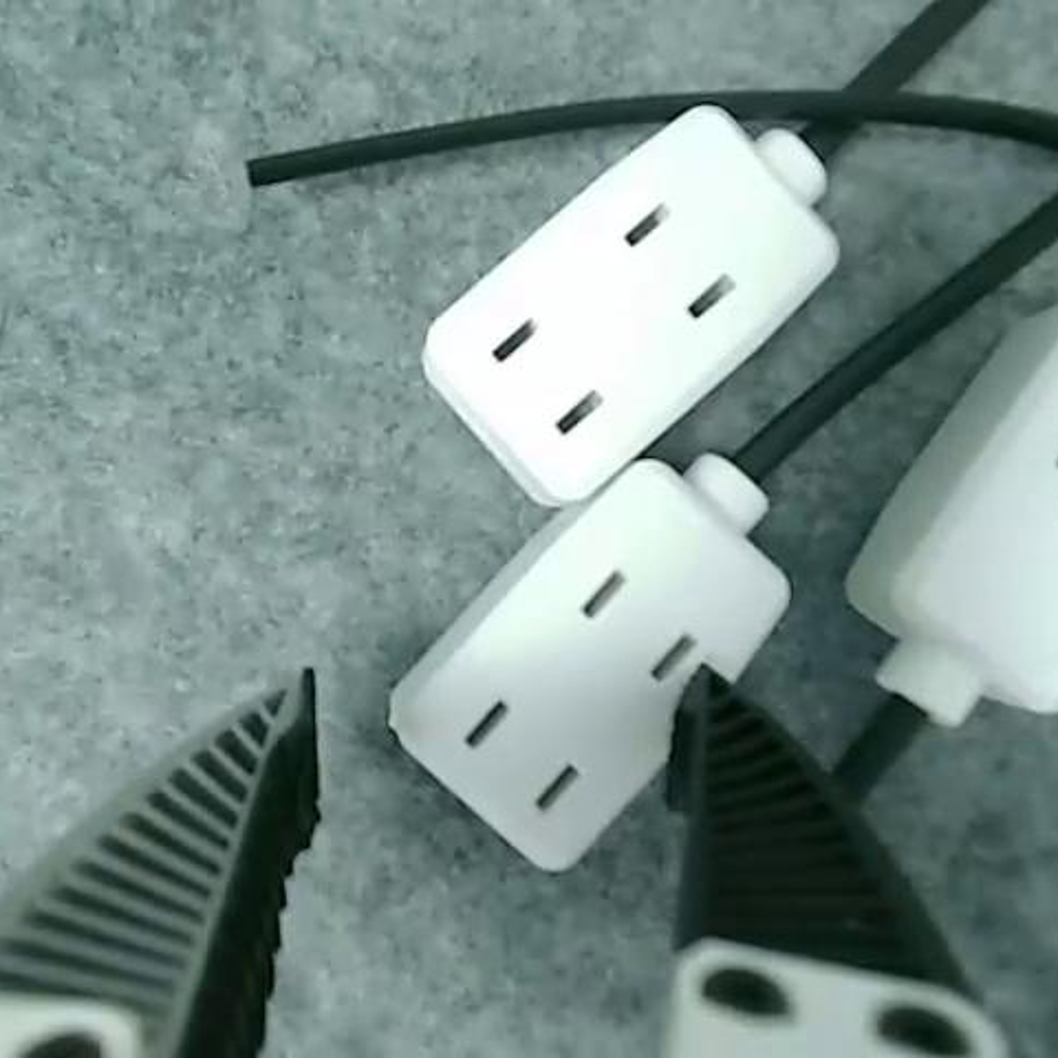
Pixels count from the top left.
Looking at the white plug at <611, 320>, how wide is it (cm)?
About 2.9 cm.
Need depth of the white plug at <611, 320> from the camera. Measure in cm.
About 12.4 cm.
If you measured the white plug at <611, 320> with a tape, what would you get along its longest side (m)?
About 0.055 m.
